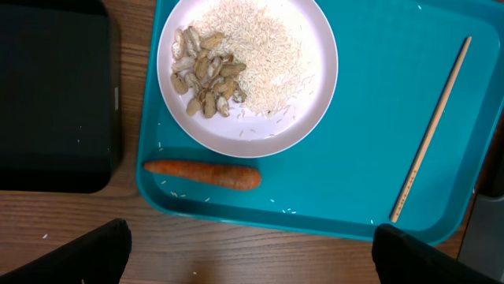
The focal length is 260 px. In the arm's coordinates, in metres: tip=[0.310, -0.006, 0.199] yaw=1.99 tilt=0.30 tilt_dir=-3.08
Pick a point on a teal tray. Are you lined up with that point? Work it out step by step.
Teal tray: at (333, 180)
Where the gripper would land: (233, 142)
Error right in the picture: about 0.124 m
Error up in the picture: about -0.050 m
Picture right, in the arm's axes = (cos(yaw), sin(yaw)) = (cos(1.99), sin(1.99)) = (-0.407, 0.913)
Picture up, in the arm's axes = (-sin(yaw), cos(yaw)) = (-0.913, -0.407)
Move = error right * picture right + error up * picture up = 0.124 * (-0.407, 0.913) + (-0.050) * (-0.913, -0.407) = (-0.005, 0.134) m
Target = tip + move = (0.310, -0.006) + (-0.005, 0.134) = (0.305, 0.128) m
Length of the move = sqrt((-0.005)^2 + 0.134^2) = 0.134 m
Lined up (within 0.02 m)? 0.134 >= 0.02, so no
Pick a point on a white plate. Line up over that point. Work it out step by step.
White plate: at (253, 136)
Where the gripper would land: (233, 142)
Error right in the picture: about 0.023 m
Error up in the picture: about 0.006 m
Picture right, in the arm's axes = (cos(yaw), sin(yaw)) = (cos(1.99), sin(1.99)) = (-0.407, 0.913)
Picture up, in the arm's axes = (-sin(yaw), cos(yaw)) = (-0.913, -0.407)
Move = error right * picture right + error up * picture up = 0.023 * (-0.407, 0.913) + 0.006 * (-0.913, -0.407) = (-0.015, 0.019) m
Target = tip + move = (0.310, -0.006) + (-0.015, 0.019) = (0.295, 0.013) m
Length of the move = sqrt((-0.015)^2 + 0.019^2) = 0.024 m
Lined up before moving (within 0.02 m)? 0.024 >= 0.02, so no
